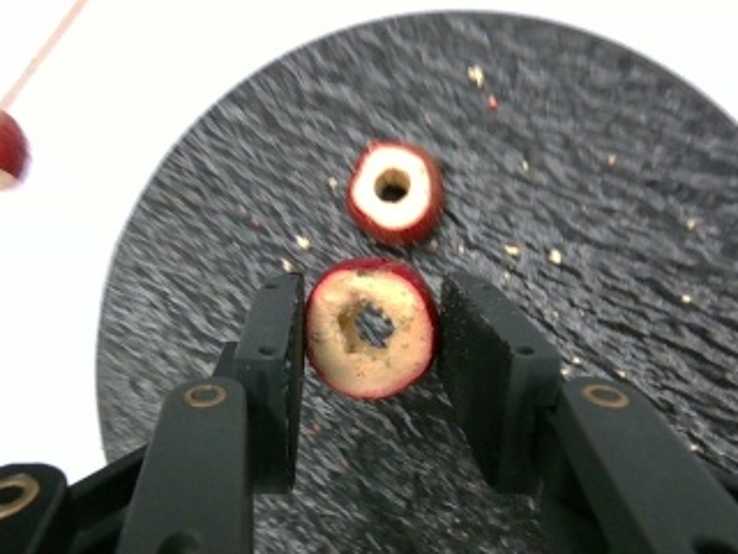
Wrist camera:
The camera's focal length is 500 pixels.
<question>Can you tell me whether point column 427, row 132 or point column 8, row 418 is closer to the camera?</question>
<answer>Point column 427, row 132, by the look of it.</answer>
<question>Depth estimate for point column 326, row 513, please. In cm, please.</question>
<answer>Depth: 15.1 cm.</answer>
<question>Can you tell if point column 725, row 220 is more than 20 cm away from the camera? Reply YES or NO.</question>
<answer>NO</answer>
